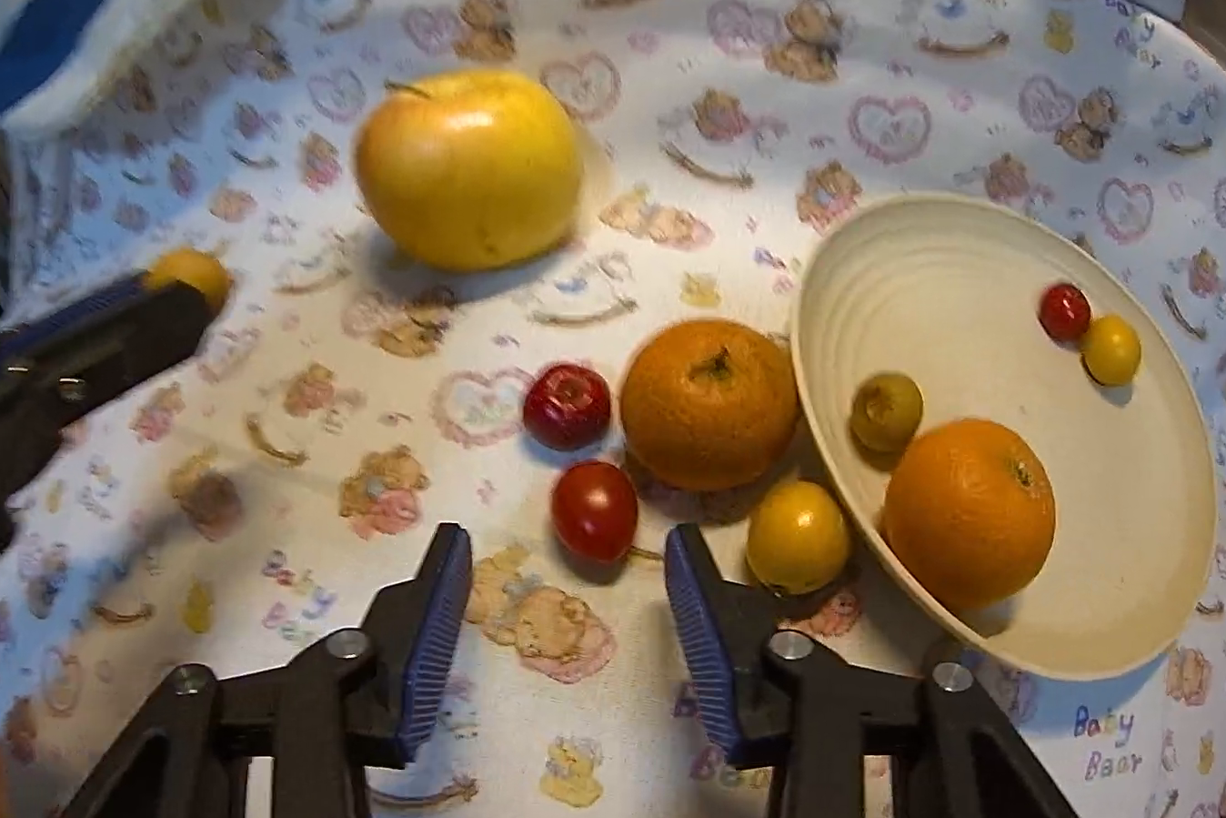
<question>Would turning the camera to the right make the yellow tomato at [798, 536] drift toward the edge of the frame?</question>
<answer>no</answer>
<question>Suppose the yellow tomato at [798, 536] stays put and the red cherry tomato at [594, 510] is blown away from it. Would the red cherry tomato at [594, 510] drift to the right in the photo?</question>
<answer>no</answer>
